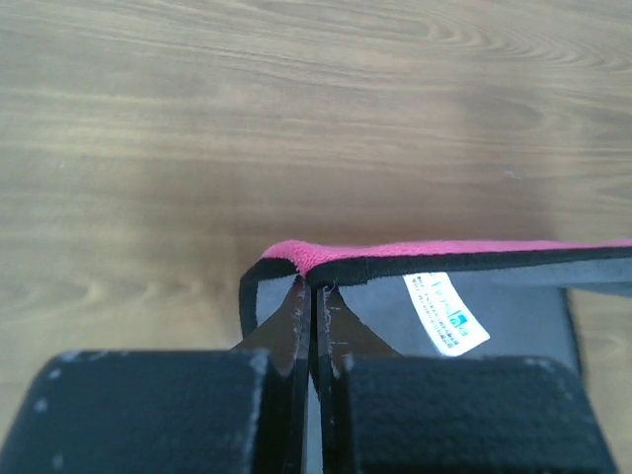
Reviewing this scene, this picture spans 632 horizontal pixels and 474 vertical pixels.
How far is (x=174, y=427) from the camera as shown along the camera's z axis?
29 mm

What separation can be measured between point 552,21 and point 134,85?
382 mm

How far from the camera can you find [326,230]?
0.29m

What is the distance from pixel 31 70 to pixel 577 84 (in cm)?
45.7

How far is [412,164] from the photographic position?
317mm

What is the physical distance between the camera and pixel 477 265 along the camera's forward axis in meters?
0.15

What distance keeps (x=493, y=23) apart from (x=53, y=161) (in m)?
0.38

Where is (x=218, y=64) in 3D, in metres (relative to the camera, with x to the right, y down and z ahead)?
(-0.073, -0.124, 0.281)

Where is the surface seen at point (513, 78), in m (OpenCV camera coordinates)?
(0.179, -0.143, 0.351)

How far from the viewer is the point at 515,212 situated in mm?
341

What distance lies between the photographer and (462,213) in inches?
12.86

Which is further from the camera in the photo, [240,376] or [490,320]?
[490,320]

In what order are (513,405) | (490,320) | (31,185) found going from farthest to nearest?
(490,320) → (31,185) → (513,405)

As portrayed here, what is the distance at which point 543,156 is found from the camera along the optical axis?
354 millimetres

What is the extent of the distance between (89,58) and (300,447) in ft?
0.95

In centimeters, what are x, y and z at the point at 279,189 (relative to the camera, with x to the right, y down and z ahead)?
(-2.9, -3.4, 28.6)

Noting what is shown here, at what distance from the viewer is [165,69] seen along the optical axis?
270 millimetres

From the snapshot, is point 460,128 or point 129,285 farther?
point 460,128

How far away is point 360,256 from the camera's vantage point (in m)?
0.13

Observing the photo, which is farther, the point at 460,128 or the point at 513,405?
the point at 460,128

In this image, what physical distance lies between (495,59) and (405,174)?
14.5 centimetres

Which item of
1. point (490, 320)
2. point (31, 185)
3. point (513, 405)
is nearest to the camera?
point (513, 405)

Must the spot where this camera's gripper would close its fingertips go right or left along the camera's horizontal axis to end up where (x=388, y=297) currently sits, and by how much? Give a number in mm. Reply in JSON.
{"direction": "right", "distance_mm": 55}

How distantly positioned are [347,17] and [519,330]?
0.30 meters

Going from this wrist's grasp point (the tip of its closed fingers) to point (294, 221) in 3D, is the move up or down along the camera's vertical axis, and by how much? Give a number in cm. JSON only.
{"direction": "up", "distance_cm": 2.7}

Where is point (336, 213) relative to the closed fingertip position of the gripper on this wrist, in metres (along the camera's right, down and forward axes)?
(0.015, -0.034, 0.147)

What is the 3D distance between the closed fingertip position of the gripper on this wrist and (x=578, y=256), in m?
0.13
